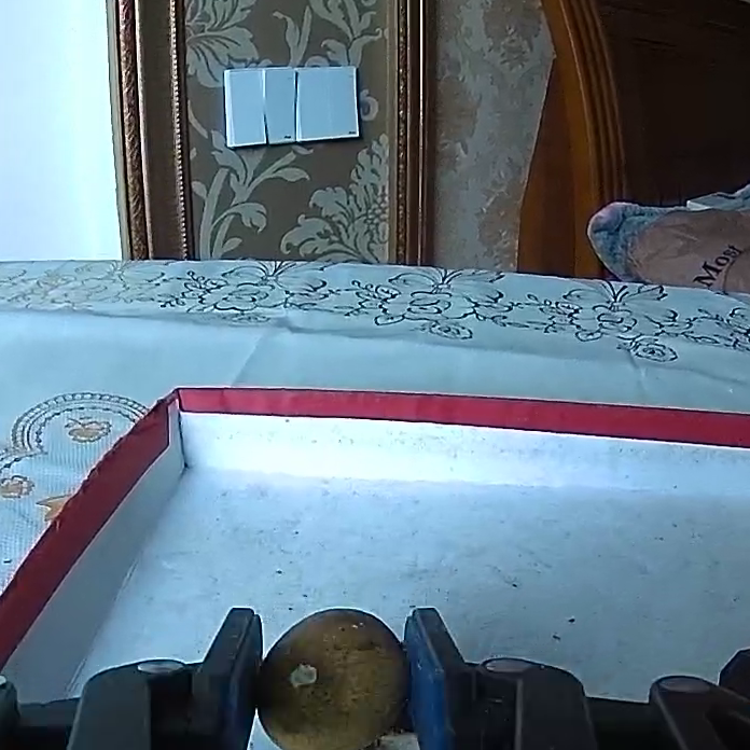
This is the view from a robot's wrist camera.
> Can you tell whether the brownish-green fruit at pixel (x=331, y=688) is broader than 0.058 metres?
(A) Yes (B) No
(B)
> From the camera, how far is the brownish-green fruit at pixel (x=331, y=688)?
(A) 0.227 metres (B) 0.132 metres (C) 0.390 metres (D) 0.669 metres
(B)
